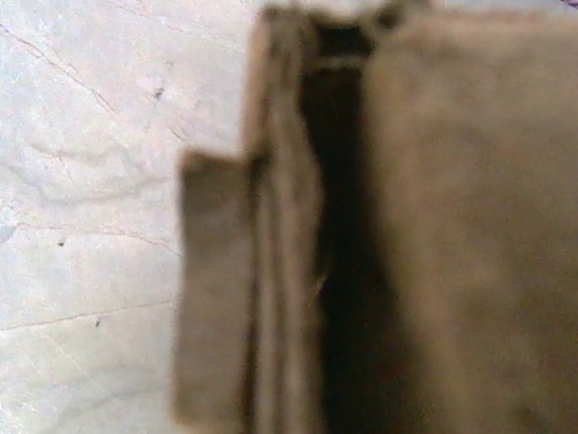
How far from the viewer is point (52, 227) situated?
272mm

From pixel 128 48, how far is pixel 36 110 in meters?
0.062

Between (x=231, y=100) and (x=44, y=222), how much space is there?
12.7cm

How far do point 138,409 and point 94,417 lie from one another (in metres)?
0.022

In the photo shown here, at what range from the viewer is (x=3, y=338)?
0.255 metres

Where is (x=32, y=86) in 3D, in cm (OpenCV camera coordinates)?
(-13.5, -6.9, 28.0)

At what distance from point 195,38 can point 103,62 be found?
0.057 m

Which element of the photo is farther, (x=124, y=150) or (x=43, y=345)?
(x=124, y=150)

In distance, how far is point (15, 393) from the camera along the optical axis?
0.253m

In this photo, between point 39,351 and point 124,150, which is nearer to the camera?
point 39,351

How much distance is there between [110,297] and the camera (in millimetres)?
277

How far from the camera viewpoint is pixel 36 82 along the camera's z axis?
0.281 meters

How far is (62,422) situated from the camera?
0.258m

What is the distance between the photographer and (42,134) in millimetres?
278

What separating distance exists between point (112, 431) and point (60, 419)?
0.026m

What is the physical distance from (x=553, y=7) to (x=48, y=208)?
42.2cm

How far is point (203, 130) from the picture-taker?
0.311 meters

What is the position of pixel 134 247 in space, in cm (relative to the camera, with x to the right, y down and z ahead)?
(-8.4, 1.7, 28.6)

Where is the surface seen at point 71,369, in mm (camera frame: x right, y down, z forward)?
(-111, 78, 264)

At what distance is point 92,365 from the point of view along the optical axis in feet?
0.879
